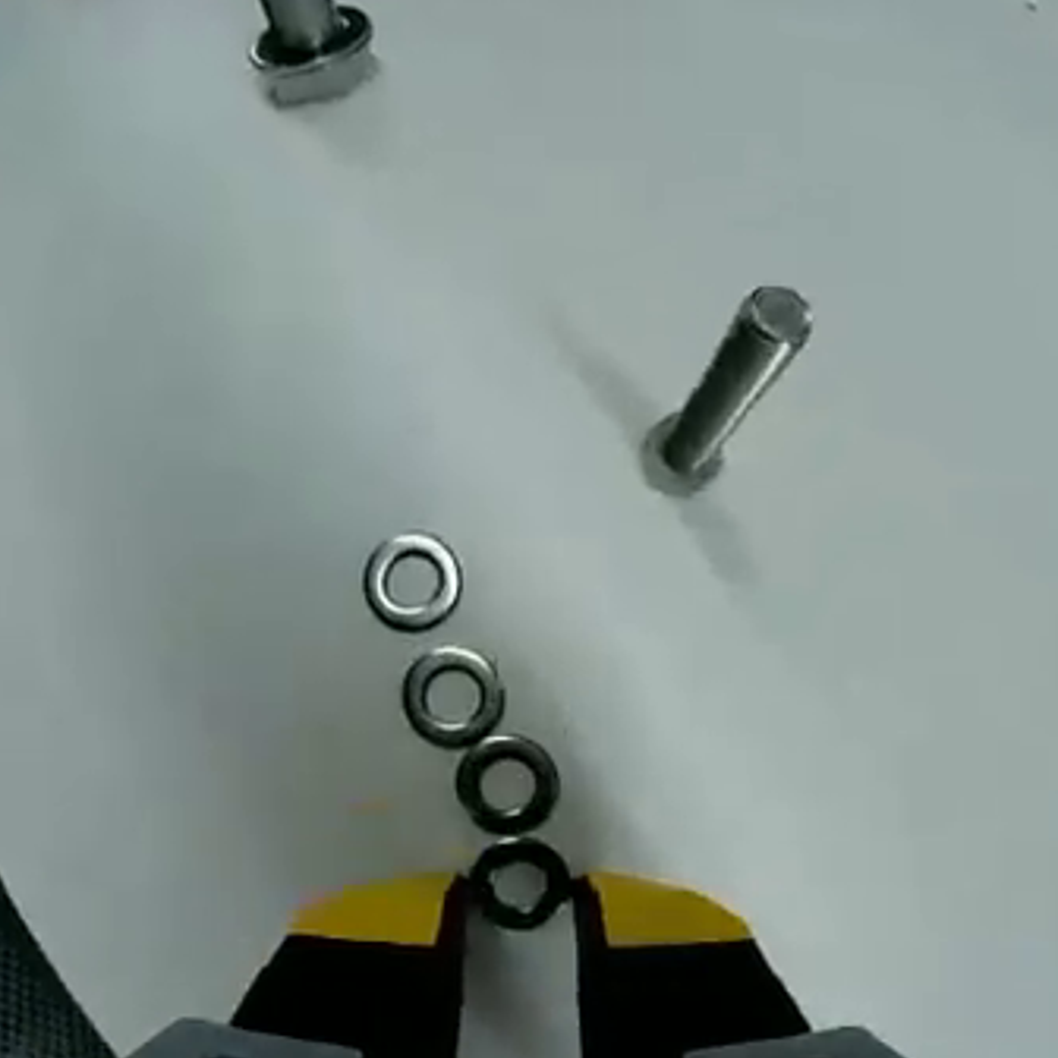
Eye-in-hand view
In reality, the shiny steel washer seen at (414,618) is 1.9 cm wide.
